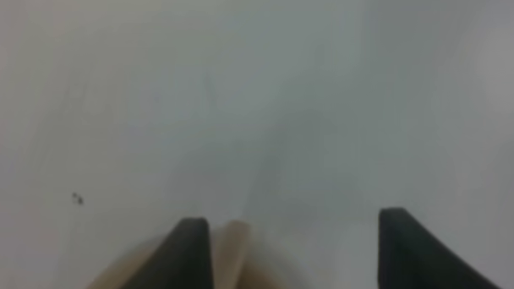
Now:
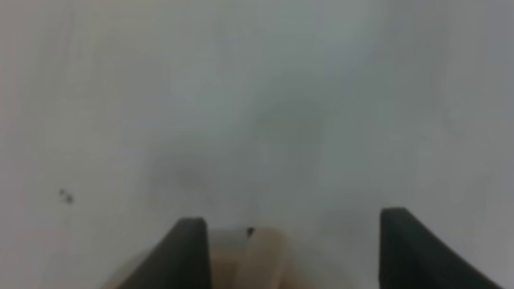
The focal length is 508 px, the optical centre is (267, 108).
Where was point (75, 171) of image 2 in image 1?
[84, 179]
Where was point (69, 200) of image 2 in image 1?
[80, 202]
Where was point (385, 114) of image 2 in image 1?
[330, 142]
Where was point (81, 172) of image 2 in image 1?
[89, 180]
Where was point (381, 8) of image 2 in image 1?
[329, 61]
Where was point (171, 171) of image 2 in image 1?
[161, 182]
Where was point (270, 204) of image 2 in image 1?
[239, 210]
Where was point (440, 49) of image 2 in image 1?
[373, 94]
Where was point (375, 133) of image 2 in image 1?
[322, 156]
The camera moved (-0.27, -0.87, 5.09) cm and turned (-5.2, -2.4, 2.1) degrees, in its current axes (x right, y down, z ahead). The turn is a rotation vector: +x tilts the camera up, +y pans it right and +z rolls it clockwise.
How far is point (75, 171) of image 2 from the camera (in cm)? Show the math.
In image 1: (84, 179)
Lens distortion: small
Without the rotation = (84, 179) rotated by (5.2, 2.4, -2.1) degrees = (111, 138)
Parallax in x = 111 − 75 = 36 px
Pixels from centre = 111 − 267 = -156 px
Depth = (focal length × move right − pixels from centre × move ahead) / parallax = (508 × (-0.27) − (-156) × 5.09) / 36 = (-137.16 − (-794.04)) / 36 = 656.88 / 36 = 18.2 cm
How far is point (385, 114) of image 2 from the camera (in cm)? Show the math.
In image 1: (330, 142)
Lens distortion: small
Without the rotation = (330, 142) rotated by (5.2, 2.4, -2.1) degrees = (352, 93)
Parallax in x = 352 − 385 = -33 px
Pixels from centre = 352 − 267 = 85 px
Depth = (focal length × move right − pixels from centre × move ahead) / parallax = (508 × (-0.27) − 85 × 5.09) / (-33) = (-137.16 − 432.65) / (-33) = -569.81 / (-33) = 17.3 cm
